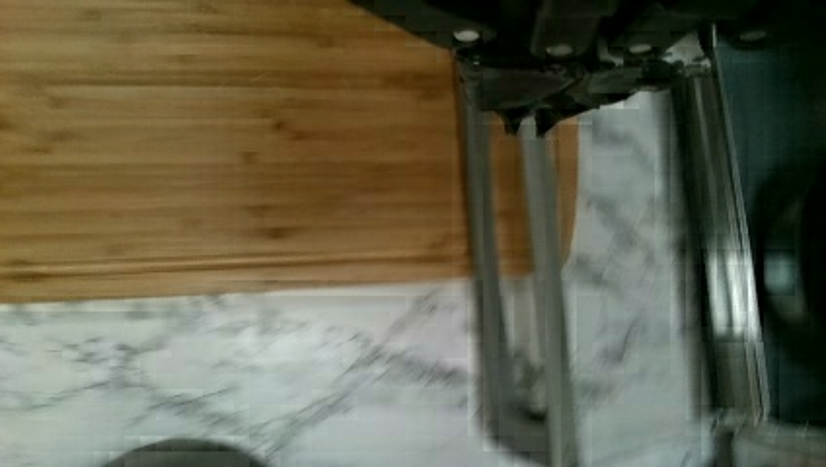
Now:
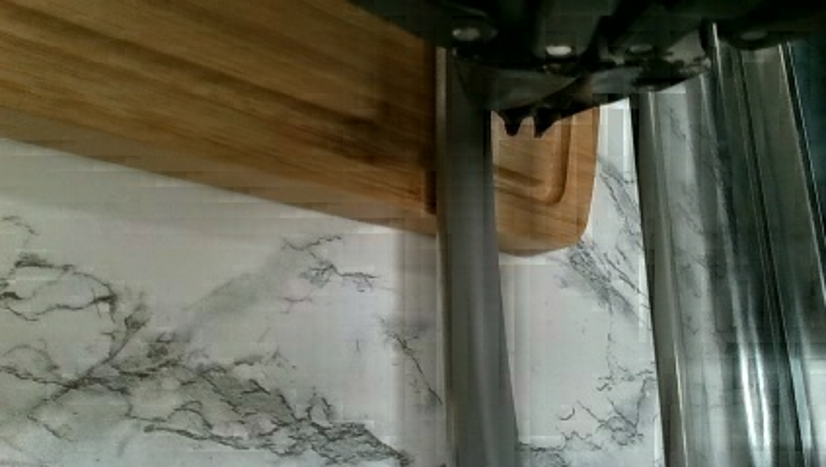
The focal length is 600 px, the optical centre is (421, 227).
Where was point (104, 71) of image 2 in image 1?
[341, 262]
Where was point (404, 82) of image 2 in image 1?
[454, 219]
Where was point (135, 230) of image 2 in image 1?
[363, 308]
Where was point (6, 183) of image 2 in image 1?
[321, 303]
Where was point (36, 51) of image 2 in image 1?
[321, 264]
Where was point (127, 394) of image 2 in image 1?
[373, 365]
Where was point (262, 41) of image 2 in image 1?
[391, 227]
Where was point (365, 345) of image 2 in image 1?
[459, 333]
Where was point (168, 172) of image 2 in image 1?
[369, 284]
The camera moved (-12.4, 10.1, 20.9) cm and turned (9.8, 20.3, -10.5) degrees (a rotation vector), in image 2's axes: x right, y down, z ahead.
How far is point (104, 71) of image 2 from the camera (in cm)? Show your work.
Match in image 1: (341, 262)
Lens distortion: small
With the camera's turn undone = (341, 262) rotated by (-9.8, -20.3, 10.5) degrees = (82, 339)
Shift in y = 339 - 71 = 268 px
Pixels from centre = 339 - 227 = 112 px
Depth = (focal length * move down - pixels from centre * move ahead) / shift = (600 * 10.1 - 112 * 20.9) / 268 = (6060 - 2340.8) / 268 = 3719.2 / 268 = 13.9 cm
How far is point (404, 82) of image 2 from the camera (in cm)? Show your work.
Match in image 1: (454, 219)
Lens distortion: small
With the camera's turn undone = (454, 219) rotated by (-9.8, -20.3, 10.5) degrees = (227, 311)
Shift in y = 311 - 82 = 229 px
Pixels from centre = 311 - 227 = 84 px
Depth = (focal length * move down - pixels from centre * move ahead) / shift = (600 * 10.1 - 84 * 20.9) / 229 = (6060 - 1755.6) / 229 = 4304.4 / 229 = 18.8 cm
